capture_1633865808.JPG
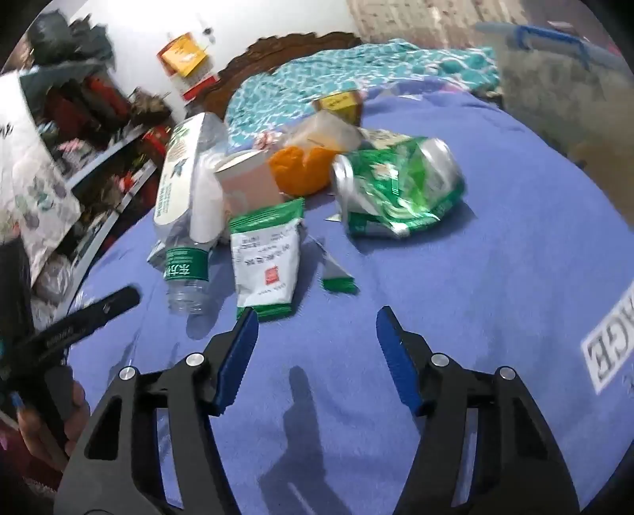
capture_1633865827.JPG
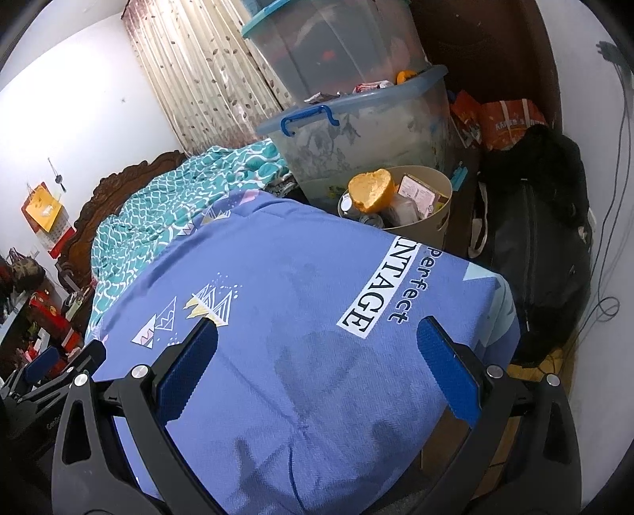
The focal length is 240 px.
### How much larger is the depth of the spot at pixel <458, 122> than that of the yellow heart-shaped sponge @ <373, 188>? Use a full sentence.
From the viewpoint, the spot at pixel <458, 122> is farther than the yellow heart-shaped sponge @ <373, 188> by approximately 0.437m.

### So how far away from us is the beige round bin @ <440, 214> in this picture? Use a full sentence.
Relative to the camera, the beige round bin @ <440, 214> sits at a depth of 0.344m.

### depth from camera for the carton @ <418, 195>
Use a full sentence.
The range from the camera to the carton @ <418, 195> is 0.394m.

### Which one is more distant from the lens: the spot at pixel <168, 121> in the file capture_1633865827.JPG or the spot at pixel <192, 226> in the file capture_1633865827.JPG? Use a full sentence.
Comparing the spot at pixel <192, 226> in the file capture_1633865827.JPG and the spot at pixel <168, 121> in the file capture_1633865827.JPG, the more distant object is the spot at pixel <168, 121> in the file capture_1633865827.JPG.

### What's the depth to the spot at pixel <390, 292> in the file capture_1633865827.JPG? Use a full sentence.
Relative to the camera, the spot at pixel <390, 292> in the file capture_1633865827.JPG sits at a depth of 0.247m.

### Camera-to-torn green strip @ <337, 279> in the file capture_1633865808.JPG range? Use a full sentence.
The z-distance from the camera to the torn green strip @ <337, 279> in the file capture_1633865808.JPG is 0.171m.

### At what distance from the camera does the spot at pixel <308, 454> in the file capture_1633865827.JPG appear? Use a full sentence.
Looking through the camera, the spot at pixel <308, 454> in the file capture_1633865827.JPG is about 0.149m away.

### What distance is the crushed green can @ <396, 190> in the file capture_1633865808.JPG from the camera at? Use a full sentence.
Measured from the camera, the crushed green can @ <396, 190> in the file capture_1633865808.JPG is 0.167m away.

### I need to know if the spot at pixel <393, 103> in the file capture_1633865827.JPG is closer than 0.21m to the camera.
nope

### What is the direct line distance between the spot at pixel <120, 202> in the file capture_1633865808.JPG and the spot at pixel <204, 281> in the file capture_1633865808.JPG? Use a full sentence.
The segment joining the spot at pixel <120, 202> in the file capture_1633865808.JPG and the spot at pixel <204, 281> in the file capture_1633865808.JPG has a length of 1.565m.

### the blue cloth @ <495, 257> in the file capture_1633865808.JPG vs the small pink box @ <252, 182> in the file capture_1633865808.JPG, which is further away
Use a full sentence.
Looking at the blue cloth @ <495, 257> in the file capture_1633865808.JPG and the small pink box @ <252, 182> in the file capture_1633865808.JPG, the one further back is the small pink box.

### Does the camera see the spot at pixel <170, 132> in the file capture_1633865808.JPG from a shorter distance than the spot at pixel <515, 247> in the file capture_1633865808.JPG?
nope

